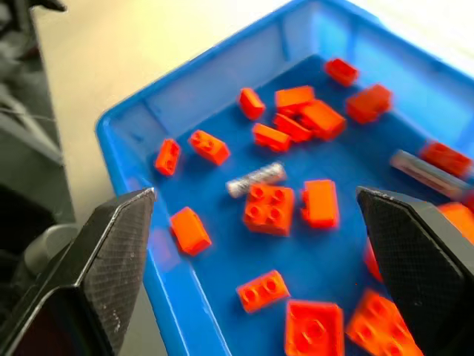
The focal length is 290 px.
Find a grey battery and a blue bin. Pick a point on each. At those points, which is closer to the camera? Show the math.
Grey battery: pixel (272, 173), depth ≈ 22.4 cm
Blue bin: pixel (280, 52), depth ≈ 27.9 cm
Comparison: 22.4 < 27.9
Closer: grey battery
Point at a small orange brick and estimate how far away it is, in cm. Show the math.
Position in the image: (267, 288)
Edge pixels: (241, 301), (283, 282)
Size in the image = √((283 - 241)² + (301 - 282)²) = 46 px
Real size ≈ 3.0 cm
Depth = focal length × real size / size in the image = 290 × 3.0 / 46 = 18.9 cm
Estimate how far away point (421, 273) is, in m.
0.068
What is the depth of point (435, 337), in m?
0.065
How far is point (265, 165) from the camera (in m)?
0.246
